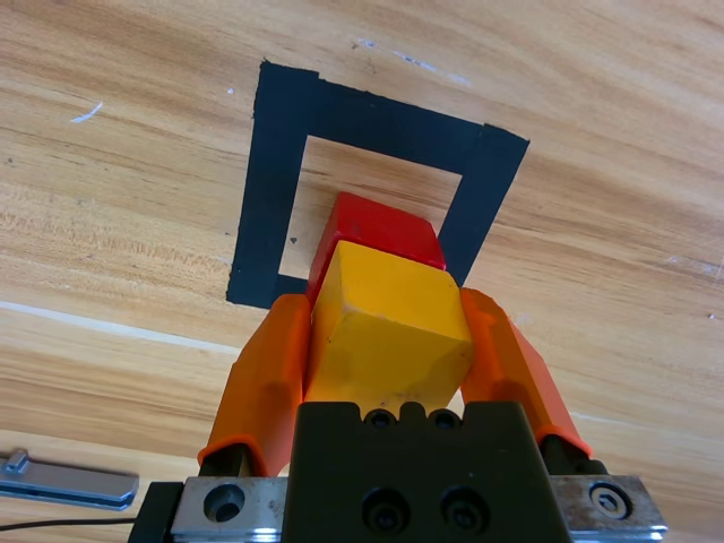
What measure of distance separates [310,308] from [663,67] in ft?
0.494

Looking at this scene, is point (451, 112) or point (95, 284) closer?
point (451, 112)

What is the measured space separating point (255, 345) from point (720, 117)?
7.38 inches

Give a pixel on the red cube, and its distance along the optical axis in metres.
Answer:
(379, 226), 0.158 metres

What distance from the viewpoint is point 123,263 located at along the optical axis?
0.631 ft

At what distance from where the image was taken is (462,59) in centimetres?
15.3

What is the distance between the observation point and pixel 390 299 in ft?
0.389

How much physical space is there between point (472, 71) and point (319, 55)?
0.176 ft

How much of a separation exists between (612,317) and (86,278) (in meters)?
0.246

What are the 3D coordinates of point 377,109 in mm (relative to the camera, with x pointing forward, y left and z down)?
(162, -6, -63)

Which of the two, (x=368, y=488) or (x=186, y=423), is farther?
(x=186, y=423)

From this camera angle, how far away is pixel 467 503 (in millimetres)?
68

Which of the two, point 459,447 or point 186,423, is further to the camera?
point 186,423

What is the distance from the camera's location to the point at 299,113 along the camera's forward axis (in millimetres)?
162

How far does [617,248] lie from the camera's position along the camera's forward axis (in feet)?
0.634

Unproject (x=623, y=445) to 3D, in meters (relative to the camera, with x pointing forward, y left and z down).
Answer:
(0.263, -0.157, 0.098)

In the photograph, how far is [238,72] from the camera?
0.154m

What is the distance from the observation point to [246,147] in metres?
0.168
